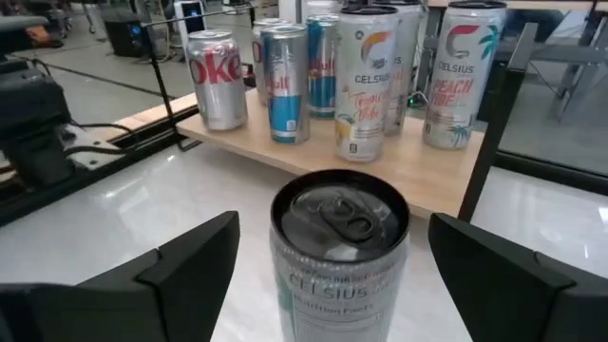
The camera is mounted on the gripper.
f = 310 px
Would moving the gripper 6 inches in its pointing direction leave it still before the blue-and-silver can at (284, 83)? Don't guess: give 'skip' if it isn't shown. yes
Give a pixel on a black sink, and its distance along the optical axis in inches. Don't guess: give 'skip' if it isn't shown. skip
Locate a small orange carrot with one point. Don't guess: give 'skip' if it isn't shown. skip
